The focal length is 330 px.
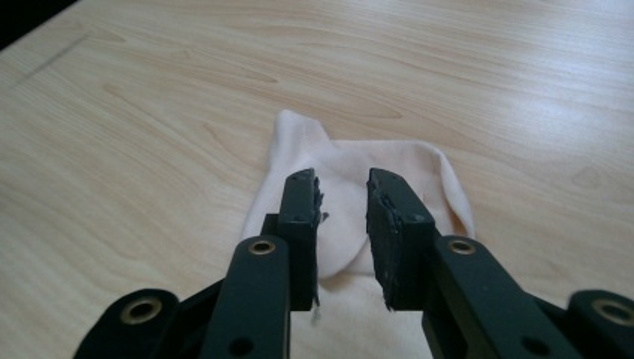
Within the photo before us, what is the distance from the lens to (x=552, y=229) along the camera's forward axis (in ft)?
0.518

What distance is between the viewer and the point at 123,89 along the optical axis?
0.882ft

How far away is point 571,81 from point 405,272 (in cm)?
21.2

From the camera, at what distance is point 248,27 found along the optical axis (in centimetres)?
29.2

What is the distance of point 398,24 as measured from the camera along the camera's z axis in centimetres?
26.4

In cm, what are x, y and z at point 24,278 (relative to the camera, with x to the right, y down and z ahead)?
(-16.6, 5.7, 18.4)

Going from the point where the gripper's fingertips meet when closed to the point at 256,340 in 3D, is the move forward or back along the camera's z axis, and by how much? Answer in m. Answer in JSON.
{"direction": "back", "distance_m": 0.066}

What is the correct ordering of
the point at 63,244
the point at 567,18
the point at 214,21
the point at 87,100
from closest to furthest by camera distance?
the point at 63,244, the point at 567,18, the point at 87,100, the point at 214,21

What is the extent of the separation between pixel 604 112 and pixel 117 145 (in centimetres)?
31.7

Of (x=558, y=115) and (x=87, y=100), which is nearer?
(x=558, y=115)

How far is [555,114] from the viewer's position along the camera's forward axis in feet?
0.639

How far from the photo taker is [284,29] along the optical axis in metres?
0.283

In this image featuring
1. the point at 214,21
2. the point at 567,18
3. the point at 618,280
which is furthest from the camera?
the point at 214,21

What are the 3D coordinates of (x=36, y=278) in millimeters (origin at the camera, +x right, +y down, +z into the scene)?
(-158, 57, 183)

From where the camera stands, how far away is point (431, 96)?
0.216 m

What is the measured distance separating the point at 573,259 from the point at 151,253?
0.701ft

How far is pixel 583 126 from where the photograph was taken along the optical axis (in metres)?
0.187

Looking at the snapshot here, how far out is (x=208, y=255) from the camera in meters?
0.176

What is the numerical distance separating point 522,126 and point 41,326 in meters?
0.288

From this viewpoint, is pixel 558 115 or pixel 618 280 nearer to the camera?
pixel 618 280

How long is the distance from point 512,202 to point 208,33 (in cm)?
27.9

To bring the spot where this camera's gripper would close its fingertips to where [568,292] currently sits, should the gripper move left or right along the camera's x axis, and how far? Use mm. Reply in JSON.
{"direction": "right", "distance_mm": 102}

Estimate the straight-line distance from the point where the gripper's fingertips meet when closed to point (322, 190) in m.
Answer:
0.054

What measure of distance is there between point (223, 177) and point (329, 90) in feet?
0.317

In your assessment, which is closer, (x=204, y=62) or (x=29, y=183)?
(x=29, y=183)

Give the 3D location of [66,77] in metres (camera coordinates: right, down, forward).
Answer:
(-0.225, -0.092, 0.291)

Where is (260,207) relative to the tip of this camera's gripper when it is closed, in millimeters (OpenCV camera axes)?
(-38, 8, 57)
